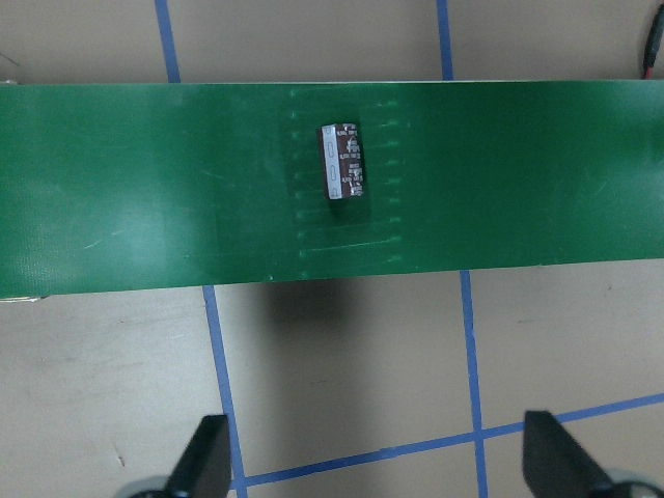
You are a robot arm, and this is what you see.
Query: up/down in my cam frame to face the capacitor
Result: up
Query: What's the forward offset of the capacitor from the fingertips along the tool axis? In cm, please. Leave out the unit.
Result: 20.9
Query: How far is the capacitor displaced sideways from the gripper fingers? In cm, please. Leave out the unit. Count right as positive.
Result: -0.7
